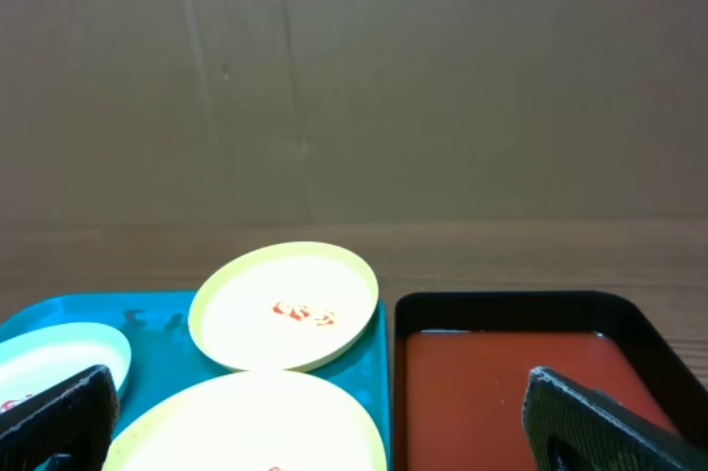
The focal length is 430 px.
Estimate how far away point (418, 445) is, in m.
0.281
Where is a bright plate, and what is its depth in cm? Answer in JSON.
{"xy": [256, 420], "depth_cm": 30.9}
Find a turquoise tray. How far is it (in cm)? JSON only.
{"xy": [147, 314], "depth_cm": 47.2}
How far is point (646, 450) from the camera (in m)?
0.061
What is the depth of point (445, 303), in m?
0.371
